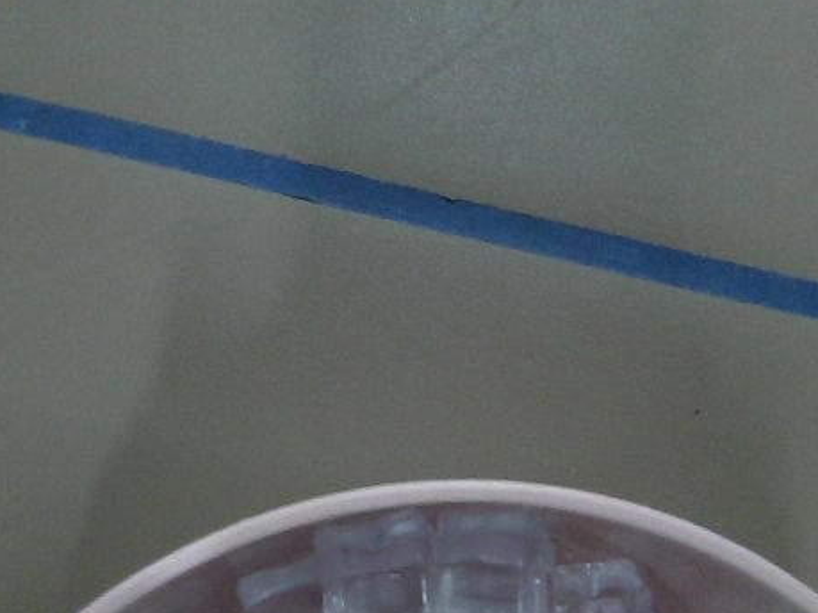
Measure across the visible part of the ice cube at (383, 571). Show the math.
Physical size ≈ 2.2 cm
Endpoints: (319, 571), (423, 571)
Size in the image = 423 - 319 = 104 px
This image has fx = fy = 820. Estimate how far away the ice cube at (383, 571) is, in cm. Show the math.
Distance from the camera = focal length * physical size / size in the image = 820 * 2.2 / 104 = 17.3 cm
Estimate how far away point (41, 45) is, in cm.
22.6
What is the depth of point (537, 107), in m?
0.229
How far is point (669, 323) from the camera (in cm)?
23.3
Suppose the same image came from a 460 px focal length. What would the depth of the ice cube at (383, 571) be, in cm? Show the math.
Distance from the camera = focal length * physical size / size in the image = 460 * 2.2 / 104 = 9.7 cm
